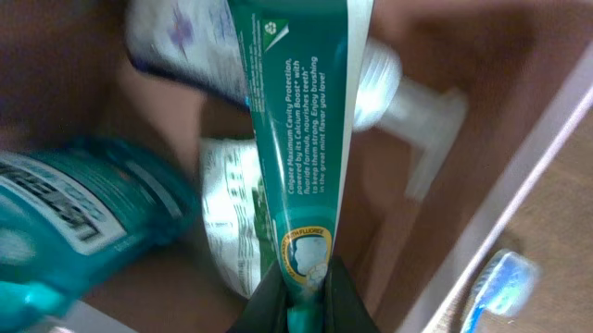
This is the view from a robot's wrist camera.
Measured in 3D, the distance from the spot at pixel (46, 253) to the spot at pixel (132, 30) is 4 in.
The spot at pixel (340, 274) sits 3 in from the camera.
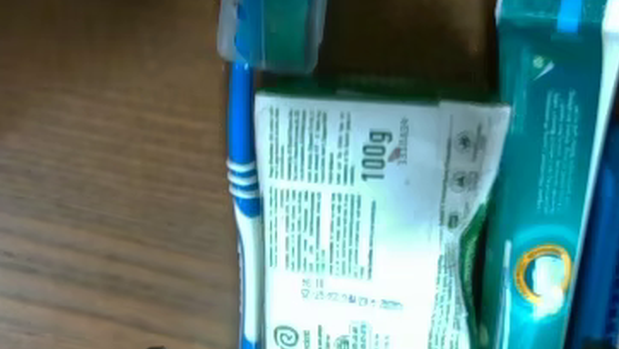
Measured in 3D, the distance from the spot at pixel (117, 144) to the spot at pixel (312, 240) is 3 in.
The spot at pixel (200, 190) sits 6 in from the camera.
